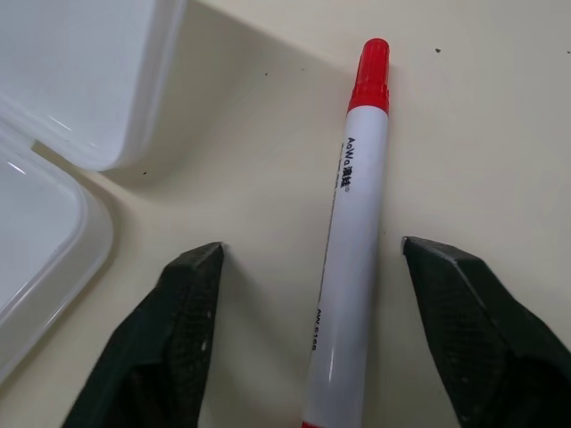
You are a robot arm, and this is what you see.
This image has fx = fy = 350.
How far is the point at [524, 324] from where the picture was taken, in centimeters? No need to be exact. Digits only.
6
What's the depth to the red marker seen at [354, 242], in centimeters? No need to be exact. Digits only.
10
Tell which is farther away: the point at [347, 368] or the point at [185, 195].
point at [185, 195]
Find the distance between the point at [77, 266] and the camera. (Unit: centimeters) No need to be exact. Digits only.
10
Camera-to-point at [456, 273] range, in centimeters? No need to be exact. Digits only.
7
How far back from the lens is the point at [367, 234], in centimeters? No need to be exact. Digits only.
10
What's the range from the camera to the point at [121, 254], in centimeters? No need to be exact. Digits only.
10
